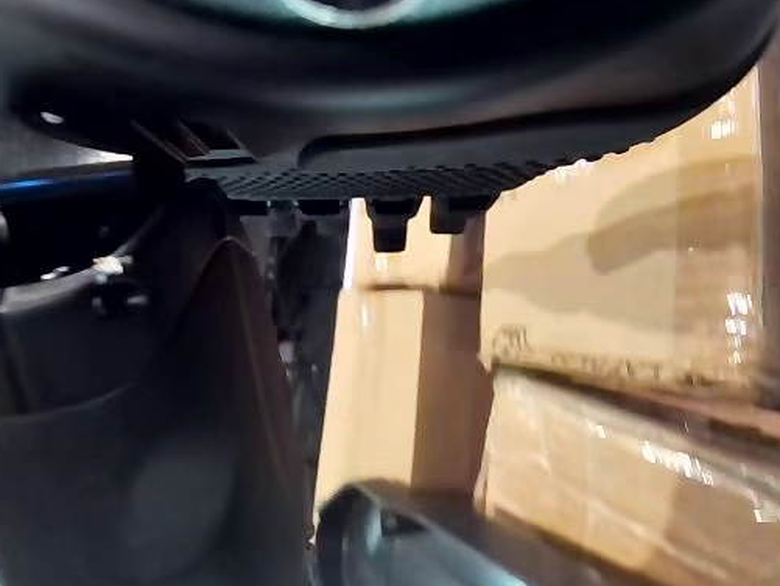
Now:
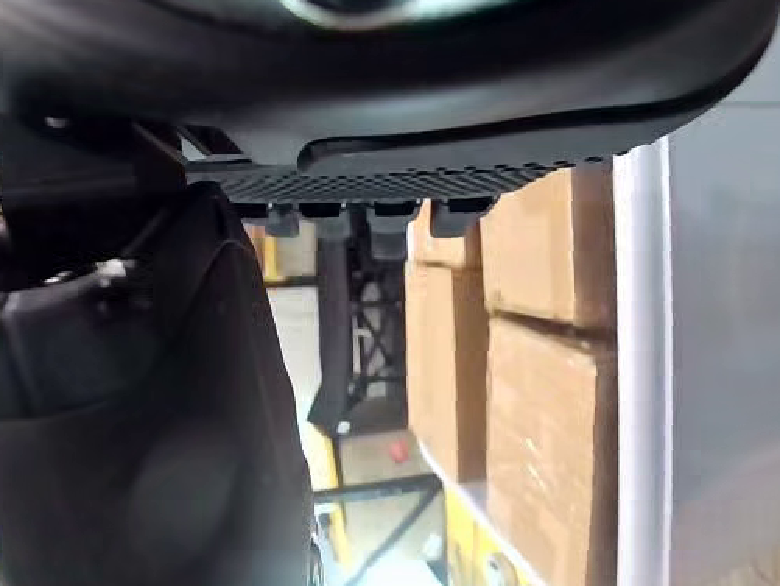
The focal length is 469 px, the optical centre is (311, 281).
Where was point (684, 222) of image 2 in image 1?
out of view
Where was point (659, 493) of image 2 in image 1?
out of view
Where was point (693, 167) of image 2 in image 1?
out of view
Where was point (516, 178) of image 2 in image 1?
on the gripper
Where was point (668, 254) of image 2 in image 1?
out of view
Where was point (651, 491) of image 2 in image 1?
out of view
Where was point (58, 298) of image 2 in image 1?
on the gripper
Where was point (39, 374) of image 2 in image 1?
on the gripper
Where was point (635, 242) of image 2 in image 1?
out of view
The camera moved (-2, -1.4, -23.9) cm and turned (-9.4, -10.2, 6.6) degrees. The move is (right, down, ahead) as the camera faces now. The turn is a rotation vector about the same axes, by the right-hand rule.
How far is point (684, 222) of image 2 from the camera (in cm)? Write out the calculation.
Same point in image 1: out of view, so can't triangulate
Depth by eye ≈ 29.8 cm
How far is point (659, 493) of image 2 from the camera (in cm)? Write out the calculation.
Same point in image 1: out of view, so can't triangulate
Depth by eye ≈ 35.0 cm
